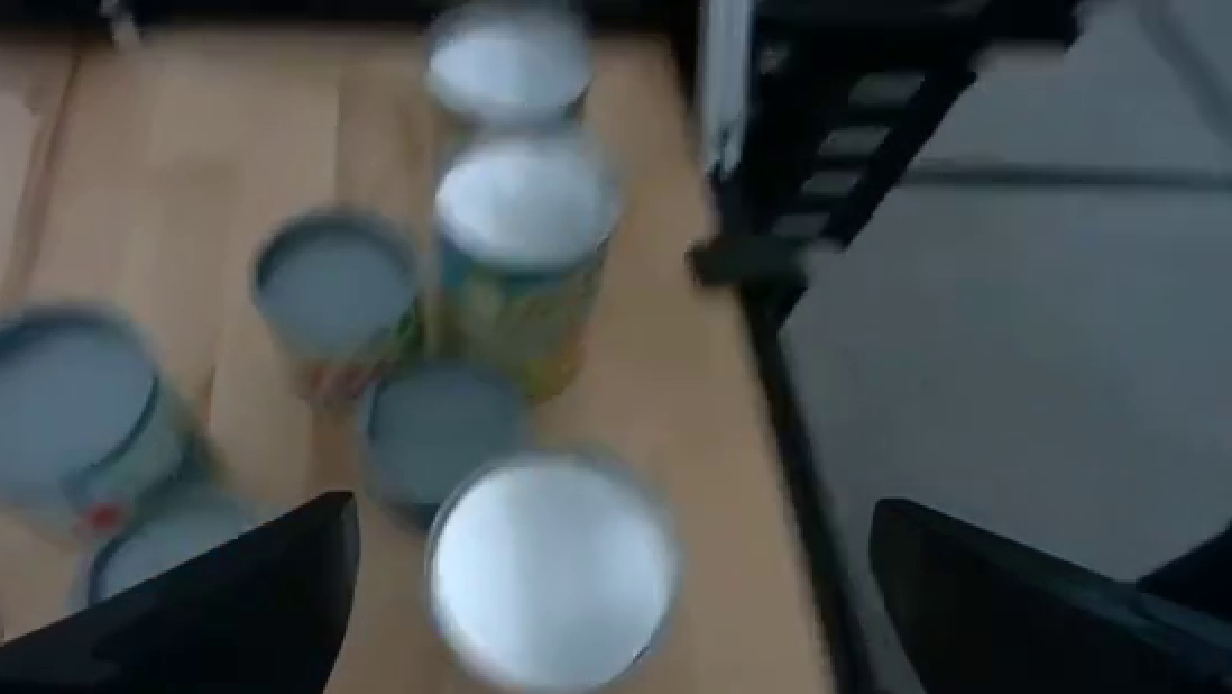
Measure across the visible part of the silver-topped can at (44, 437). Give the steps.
Real size ≈ 6.3 cm
Edge pixels: (6, 503), (116, 317)
Size in pixels = √((116 - 6)² + (503 - 317)²) = 216 px
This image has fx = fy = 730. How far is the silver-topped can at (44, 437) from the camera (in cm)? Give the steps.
Distance from the camera = focal length × real size / size in pixels = 730 × 6.3 / 216 = 21.3 cm
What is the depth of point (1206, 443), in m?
1.328
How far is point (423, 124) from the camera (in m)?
0.392
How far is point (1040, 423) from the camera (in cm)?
130.3
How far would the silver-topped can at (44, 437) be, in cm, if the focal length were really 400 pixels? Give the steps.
Distance from the camera = focal length × real size / size in pixels = 400 × 6.3 / 216 = 11.7 cm
